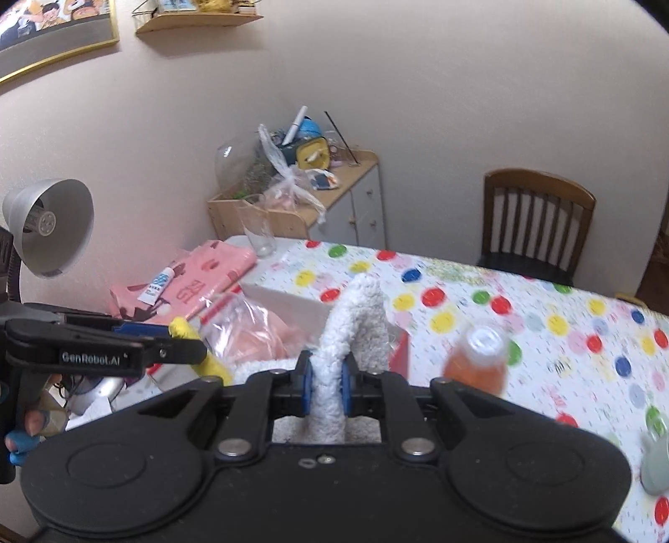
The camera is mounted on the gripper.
the orange bottle at <479, 361> distance from viewpoint	227 mm
the polka-dot tablecloth at <556, 334> camera distance	415 mm
the fluffy towel at <356, 317>/the spot at <461, 306> closer to camera	The fluffy towel at <356, 317>
the spot at <274, 167> observed depth	905 mm
the orange bottle at <479, 361> / the polka-dot tablecloth at <556, 334> distance	320 mm
nearer the camera, the spot at <76, 174> or the spot at <530, 384>	The spot at <530, 384>
the spot at <196, 179> camera distance	845 mm
